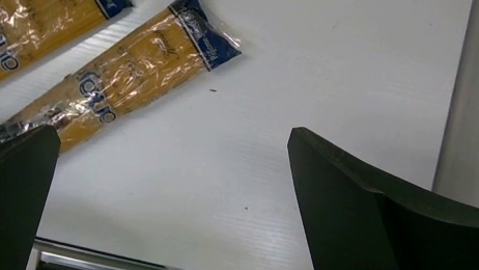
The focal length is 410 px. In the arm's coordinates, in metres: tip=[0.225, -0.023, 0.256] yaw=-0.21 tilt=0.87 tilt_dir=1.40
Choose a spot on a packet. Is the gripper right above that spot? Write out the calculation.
Packet: pixel (50, 4)
Spot straight below the gripper: (197, 101)
Error right in the picture: about -0.136 m
Error up in the picture: about 0.091 m
Picture right, in the arm's axes = (cos(yaw), sin(yaw)) = (cos(-0.21), sin(-0.21)) = (0.978, -0.208)
Picture up, in the arm's axes = (-sin(yaw), cos(yaw)) = (0.208, 0.978)
Move = error right * picture right + error up * picture up = -0.136 * (0.978, -0.208) + 0.091 * (0.208, 0.978) = (-0.114, 0.117) m
New position = tip + move = (0.225, -0.023) + (-0.114, 0.117) = (0.111, 0.094) m
Distance to move = sqrt((-0.114)^2 + 0.117^2) = 0.163 m
Lined up (within 0.02 m)? 0.163 >= 0.02, so no
